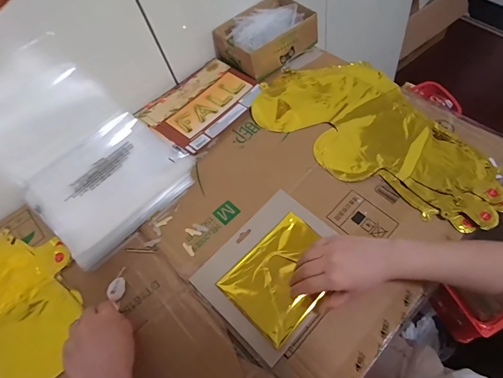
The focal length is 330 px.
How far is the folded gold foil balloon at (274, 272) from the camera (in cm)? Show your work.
Edge pixels: (241, 311), (320, 235)
True size ≈ 15.4 cm
Size in the image = sqrt((320 - 241)^2 + (311 - 235)^2) = 110 px
Distance from the camera = focal length * true size / size in the image = 330 * 15.4 / 110 = 46.2 cm
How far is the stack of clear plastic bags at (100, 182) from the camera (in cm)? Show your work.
Edge pixels: (72, 257), (193, 157)
True size ≈ 26.2 cm
Size in the image = sqrt((193 - 72)^2 + (257 - 157)^2) = 157 px
Distance from the camera = focal length * true size / size in the image = 330 * 26.2 / 157 = 55.1 cm
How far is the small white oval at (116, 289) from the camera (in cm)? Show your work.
Edge pixels: (115, 277), (115, 302)
True size ≈ 3.4 cm
Size in the image = 302 - 277 = 25 px
Distance from the camera = focal length * true size / size in the image = 330 * 3.4 / 25 = 44.9 cm
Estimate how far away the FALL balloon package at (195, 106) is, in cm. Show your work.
Edge pixels: (164, 137), (241, 72)
True size ≈ 19.6 cm
Size in the image = sqrt((241 - 164)^2 + (137 - 72)^2) = 101 px
Distance from the camera = focal length * true size / size in the image = 330 * 19.6 / 101 = 64.0 cm
